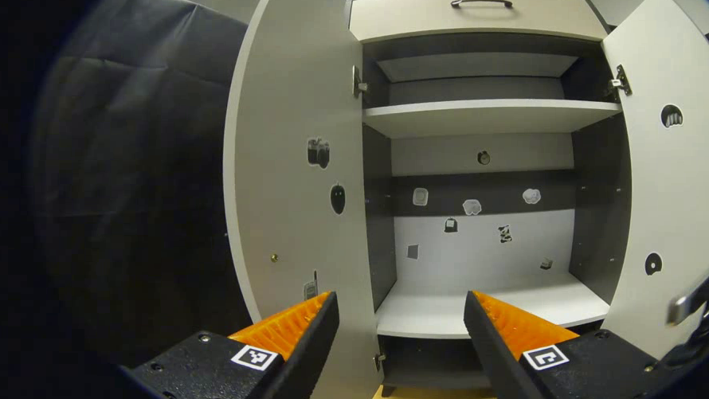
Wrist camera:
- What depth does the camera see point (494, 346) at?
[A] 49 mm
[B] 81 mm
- B
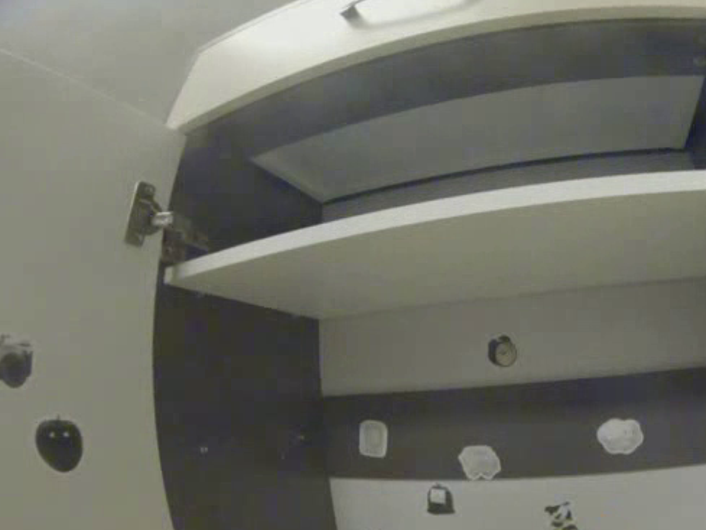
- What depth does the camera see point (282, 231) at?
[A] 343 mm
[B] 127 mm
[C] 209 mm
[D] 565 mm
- D
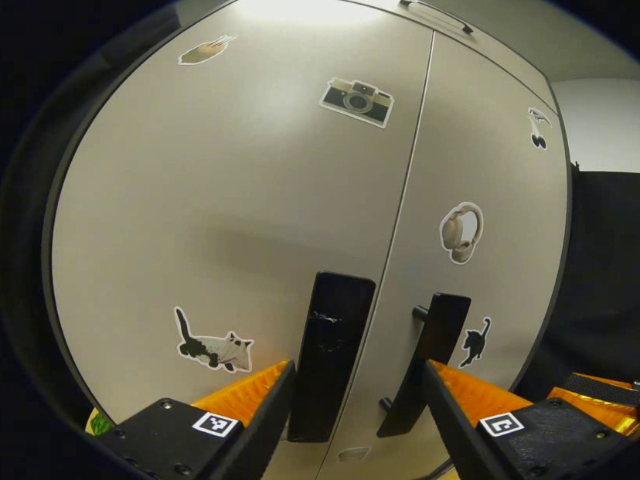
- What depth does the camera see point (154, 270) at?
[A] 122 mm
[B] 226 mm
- A
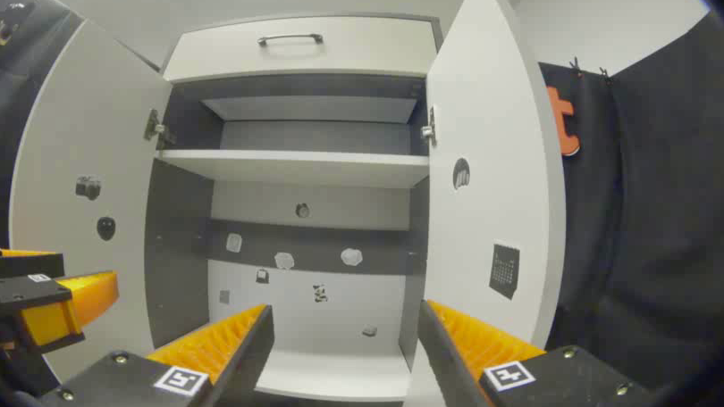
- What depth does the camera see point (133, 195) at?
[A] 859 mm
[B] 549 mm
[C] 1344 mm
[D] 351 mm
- D
